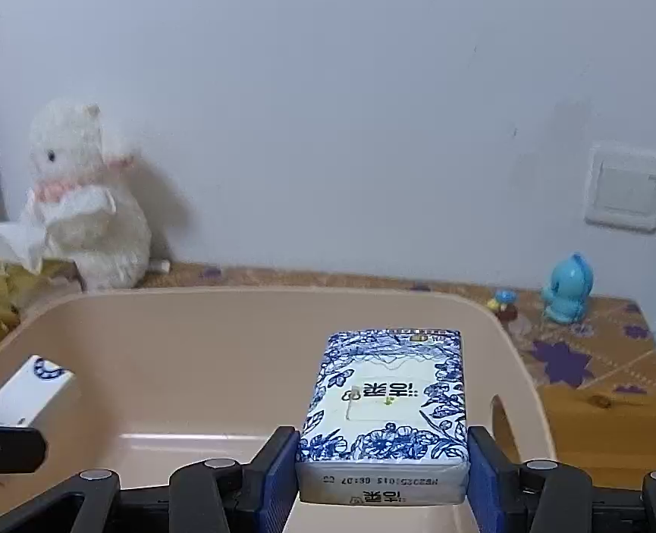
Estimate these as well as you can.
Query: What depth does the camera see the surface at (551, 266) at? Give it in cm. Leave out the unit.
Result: 61.2
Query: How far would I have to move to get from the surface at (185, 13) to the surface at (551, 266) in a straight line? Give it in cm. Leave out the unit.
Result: 51.0
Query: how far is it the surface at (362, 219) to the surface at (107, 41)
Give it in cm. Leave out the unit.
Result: 38.3
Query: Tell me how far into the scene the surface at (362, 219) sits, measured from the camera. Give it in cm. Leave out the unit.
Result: 64.2
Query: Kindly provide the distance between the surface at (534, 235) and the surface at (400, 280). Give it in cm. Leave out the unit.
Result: 16.3
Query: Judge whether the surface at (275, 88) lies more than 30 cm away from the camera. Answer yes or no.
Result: Yes
